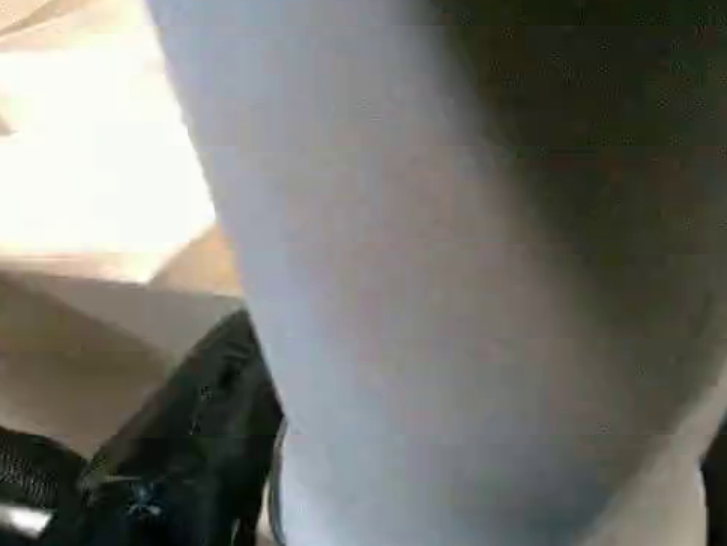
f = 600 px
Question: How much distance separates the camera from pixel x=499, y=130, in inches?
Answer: 1.6 in

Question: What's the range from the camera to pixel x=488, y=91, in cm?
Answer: 3.9 cm

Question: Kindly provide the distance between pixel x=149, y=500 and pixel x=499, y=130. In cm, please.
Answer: 5.5 cm

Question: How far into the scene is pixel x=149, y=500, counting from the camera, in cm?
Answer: 6.6 cm

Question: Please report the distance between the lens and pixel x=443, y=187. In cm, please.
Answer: 4.3 cm

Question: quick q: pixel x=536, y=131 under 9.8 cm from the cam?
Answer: yes

